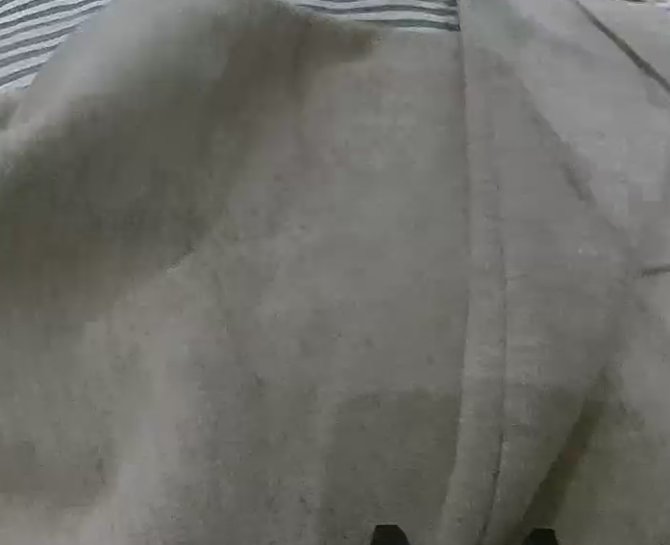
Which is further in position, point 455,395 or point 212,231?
point 212,231

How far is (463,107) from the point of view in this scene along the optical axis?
220mm

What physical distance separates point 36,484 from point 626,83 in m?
0.296

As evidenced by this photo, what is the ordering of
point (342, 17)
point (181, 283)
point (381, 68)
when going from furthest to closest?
point (342, 17), point (381, 68), point (181, 283)

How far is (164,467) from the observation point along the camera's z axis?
126 mm

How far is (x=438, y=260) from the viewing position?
0.559 ft

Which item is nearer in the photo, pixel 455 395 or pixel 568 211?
pixel 455 395

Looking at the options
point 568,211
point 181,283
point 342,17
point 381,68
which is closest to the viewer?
point 181,283

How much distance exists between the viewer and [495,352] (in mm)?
150

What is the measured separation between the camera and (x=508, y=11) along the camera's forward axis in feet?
0.965

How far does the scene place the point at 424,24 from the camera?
273 mm

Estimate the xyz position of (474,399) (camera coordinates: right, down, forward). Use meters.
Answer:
(0.035, 0.032, 0.142)

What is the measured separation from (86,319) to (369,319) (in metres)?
0.078

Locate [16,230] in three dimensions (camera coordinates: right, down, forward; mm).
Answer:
(-88, -15, 146)

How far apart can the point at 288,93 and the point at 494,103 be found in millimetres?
81

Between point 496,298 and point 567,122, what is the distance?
109 millimetres

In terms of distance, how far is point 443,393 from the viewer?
143 mm

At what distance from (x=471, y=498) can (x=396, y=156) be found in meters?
0.117

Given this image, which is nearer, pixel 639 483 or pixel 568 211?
pixel 639 483

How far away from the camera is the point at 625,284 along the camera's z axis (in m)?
0.175

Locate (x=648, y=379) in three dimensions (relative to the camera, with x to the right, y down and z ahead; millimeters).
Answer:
(93, 30, 155)

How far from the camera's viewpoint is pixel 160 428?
133 millimetres

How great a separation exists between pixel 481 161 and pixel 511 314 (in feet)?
0.215
